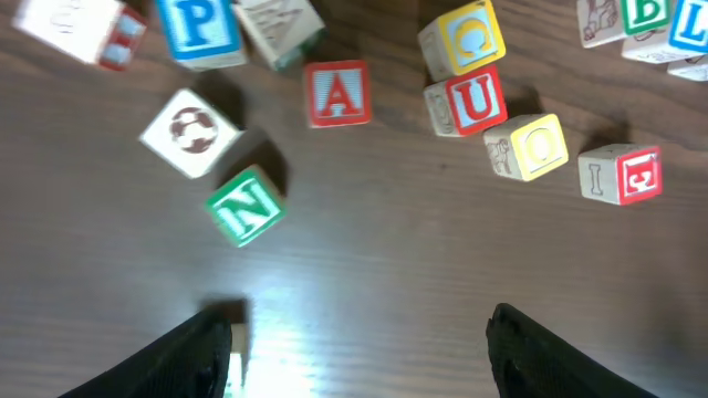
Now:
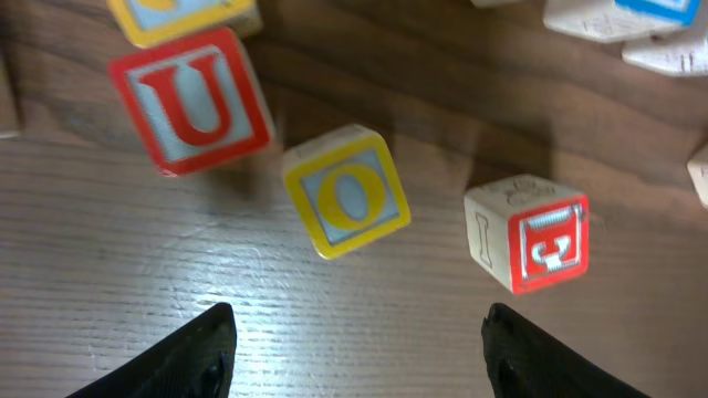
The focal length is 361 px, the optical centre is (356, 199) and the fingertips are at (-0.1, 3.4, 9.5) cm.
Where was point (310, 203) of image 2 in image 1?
[522, 150]
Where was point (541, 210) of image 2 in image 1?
[634, 155]
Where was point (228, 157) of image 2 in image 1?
[488, 125]
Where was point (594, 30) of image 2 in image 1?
[653, 59]
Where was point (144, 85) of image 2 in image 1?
[456, 91]
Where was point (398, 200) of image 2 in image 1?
[563, 150]
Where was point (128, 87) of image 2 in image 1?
[450, 93]
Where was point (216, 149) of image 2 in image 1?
[483, 121]
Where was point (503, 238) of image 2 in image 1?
[613, 172]
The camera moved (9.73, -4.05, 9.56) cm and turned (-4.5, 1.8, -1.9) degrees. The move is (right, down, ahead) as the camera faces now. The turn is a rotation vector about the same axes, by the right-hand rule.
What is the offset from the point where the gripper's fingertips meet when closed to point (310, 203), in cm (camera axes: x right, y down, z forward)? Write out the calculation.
In image 1: (522, 150)
Lens distortion: small
Corrected for the turn = (522, 150) rotated by (4.5, -1.8, 1.9) degrees = (513, 127)
Shift in x = 513 - 310 = 203 px
Pixels from centre = 513 - 356 = 157 px
Depth = (focal length * move right - pixels from centre * move ahead) / shift = (361 * 9.73 - 157 * 9.56) / 203 = (3512.53 - 1500.92) / 203 = 2011.61 / 203 = 9.9 cm
Right of the camera = (x - centre x) * depth / focal length = (310 - 356) * 9.9 / 361 = -1.3 cm
Down from the camera = (y - centre y) * depth / focal length = (203 - 199) * 9.9 / 361 = 0.1 cm
Offset = (right, down, depth) - fingertips = (-1.3, 0.1, 9.9) - (-0.1, 3.4, 9.5) = (-1.2, -3.3, 0.4) cm
Is that point where the fingertips would close? no
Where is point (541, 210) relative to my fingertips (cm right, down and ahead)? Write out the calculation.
In image 1: (634, 155)
Lens distortion: small
Corrected for the turn = (634, 155) rotated by (4.5, -1.8, 1.9) degrees = (621, 136)
Shift in x = 621 - 541 = 80 px
Pixels from centre = 621 - 356 = 265 px
Depth = (focal length * move right - pixels from centre * move ahead) / shift = (361 * 9.73 - 265 * 9.56) / 80 = (3512.53 - 2533.4) / 80 = 979.13 / 80 = 12.2 cm
Right of the camera = (x - centre x) * depth / focal length = (541 - 356) * 12.2 / 361 = 6.3 cm
Down from the camera = (y - centre y) * depth / focal length = (210 - 199) * 12.2 / 361 = 0.4 cm
Offset = (right, down, depth) - fingertips = (6.3, 0.4, 12.2) - (-0.1, 3.4, 9.5) = (6.4, -3.0, 2.7) cm
Is that point where the fingertips would close? no
